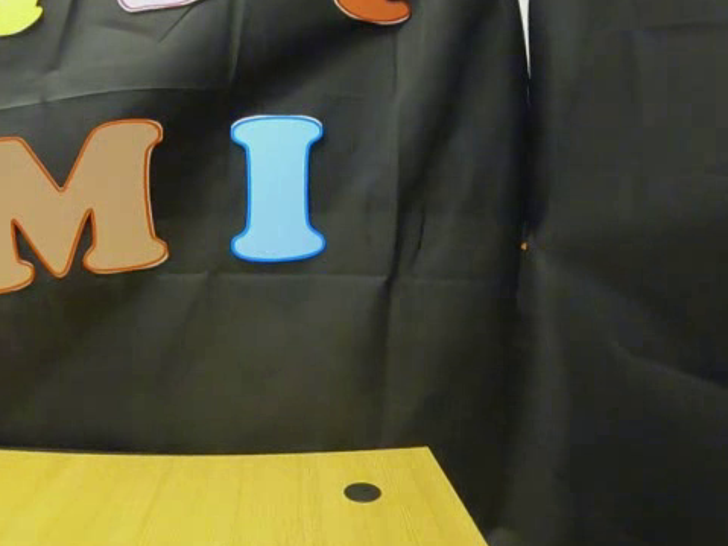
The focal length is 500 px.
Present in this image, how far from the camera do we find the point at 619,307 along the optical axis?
0.766m

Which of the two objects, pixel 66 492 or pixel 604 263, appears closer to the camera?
pixel 66 492

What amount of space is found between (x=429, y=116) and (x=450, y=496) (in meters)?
0.748

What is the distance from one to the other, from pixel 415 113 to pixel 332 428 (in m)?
0.688

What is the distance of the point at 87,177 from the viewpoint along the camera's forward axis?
0.774 metres

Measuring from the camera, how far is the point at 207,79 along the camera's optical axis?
0.836 meters

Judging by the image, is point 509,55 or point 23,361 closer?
point 23,361

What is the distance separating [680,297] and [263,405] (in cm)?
73.3

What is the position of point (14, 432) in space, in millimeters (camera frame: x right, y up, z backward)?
(-662, -298, -734)

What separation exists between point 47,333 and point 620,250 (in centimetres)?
99.7

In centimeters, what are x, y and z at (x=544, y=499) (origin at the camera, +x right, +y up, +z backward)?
(37.5, -47.8, -85.3)

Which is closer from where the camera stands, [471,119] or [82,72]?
[82,72]

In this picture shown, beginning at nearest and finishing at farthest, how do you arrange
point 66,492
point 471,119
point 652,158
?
point 66,492 < point 652,158 < point 471,119

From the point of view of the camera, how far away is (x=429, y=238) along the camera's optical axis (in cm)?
92.6

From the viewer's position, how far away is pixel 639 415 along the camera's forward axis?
27.30 inches

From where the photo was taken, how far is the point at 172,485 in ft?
2.086

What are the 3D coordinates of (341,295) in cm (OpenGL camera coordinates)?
(-3.9, -4.4, -88.6)

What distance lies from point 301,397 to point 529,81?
34.65 inches

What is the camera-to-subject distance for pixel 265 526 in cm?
54.2

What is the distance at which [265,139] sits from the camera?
0.861m

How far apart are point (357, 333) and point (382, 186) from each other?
1.003 ft

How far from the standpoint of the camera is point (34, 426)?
74.6 centimetres

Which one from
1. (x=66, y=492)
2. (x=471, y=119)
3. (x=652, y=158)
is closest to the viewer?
(x=66, y=492)
